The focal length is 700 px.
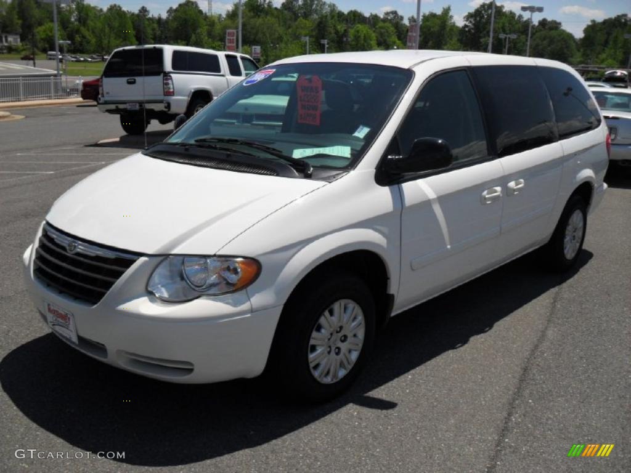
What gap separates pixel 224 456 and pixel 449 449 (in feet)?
3.51

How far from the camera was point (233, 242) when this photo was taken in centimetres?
319

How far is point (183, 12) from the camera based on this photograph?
74.4 metres

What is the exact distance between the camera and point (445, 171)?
429 centimetres

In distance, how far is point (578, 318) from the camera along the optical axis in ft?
17.0

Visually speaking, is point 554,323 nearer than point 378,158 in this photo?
No

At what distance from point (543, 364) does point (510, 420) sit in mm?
849

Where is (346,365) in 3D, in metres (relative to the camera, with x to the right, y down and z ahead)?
(0.17, 0.70, 3.76)

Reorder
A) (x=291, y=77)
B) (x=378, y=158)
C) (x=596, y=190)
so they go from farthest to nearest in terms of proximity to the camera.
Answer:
(x=596, y=190)
(x=291, y=77)
(x=378, y=158)

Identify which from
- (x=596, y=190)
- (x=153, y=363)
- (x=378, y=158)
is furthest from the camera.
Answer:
(x=596, y=190)

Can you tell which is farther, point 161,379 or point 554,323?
point 554,323

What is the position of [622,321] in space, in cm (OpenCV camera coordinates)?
(226, 63, 514)

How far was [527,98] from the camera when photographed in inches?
208

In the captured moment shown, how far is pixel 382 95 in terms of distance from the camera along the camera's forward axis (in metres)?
4.18

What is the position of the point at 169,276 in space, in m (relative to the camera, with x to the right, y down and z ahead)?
(-0.66, 0.18, 3.15)

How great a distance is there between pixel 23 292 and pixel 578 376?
390cm

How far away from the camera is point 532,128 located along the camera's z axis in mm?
5227

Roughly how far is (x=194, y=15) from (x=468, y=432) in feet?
251

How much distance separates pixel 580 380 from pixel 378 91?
211 centimetres

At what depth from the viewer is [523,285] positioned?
19.5ft

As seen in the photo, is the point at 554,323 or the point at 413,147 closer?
the point at 413,147

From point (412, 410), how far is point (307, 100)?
200 centimetres

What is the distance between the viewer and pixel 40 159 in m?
12.2
